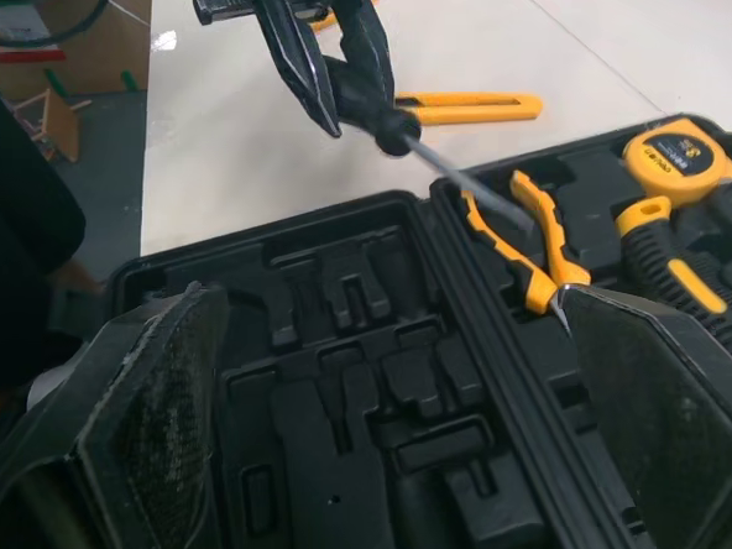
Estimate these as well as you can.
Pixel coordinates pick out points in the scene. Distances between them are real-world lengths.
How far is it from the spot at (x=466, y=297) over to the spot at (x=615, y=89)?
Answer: Somewhere around 265 mm.
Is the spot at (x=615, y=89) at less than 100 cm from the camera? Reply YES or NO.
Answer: YES
